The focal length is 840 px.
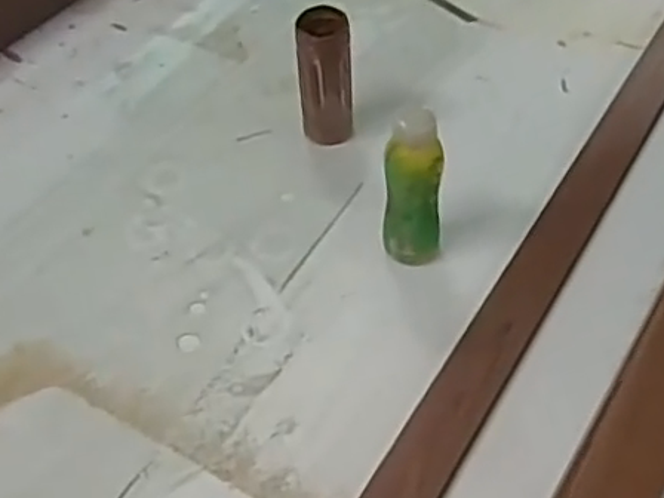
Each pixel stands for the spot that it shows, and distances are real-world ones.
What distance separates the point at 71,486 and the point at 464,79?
2.330 ft

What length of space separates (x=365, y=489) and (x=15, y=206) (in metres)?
0.55

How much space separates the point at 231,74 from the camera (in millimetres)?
1136

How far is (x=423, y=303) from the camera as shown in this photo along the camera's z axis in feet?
2.75

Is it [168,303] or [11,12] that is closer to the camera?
[168,303]

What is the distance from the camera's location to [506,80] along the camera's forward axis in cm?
111.0

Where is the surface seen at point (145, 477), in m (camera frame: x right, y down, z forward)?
(-0.162, 0.200, 0.733)

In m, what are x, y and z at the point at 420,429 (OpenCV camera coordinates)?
(0.076, 0.155, 0.717)

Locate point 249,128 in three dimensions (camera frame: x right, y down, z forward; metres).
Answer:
(-0.103, -0.152, 1.058)

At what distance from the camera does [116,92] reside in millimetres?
1124

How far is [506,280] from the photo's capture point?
84.0 centimetres

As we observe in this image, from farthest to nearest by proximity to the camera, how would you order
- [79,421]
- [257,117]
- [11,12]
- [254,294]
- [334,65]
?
[11,12]
[257,117]
[334,65]
[254,294]
[79,421]

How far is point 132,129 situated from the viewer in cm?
107.1

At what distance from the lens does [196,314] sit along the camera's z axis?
0.85 meters

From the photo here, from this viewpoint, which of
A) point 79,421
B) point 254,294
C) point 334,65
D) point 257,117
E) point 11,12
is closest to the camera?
point 79,421

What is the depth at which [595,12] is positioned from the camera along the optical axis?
119.8 cm

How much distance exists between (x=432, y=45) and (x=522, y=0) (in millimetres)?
159

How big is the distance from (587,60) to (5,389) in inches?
32.54

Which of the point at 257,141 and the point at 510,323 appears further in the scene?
the point at 257,141

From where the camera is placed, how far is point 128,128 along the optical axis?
1.07m

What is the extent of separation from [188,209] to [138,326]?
0.17m

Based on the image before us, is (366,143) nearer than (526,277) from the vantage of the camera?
No

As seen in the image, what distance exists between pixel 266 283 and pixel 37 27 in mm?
631
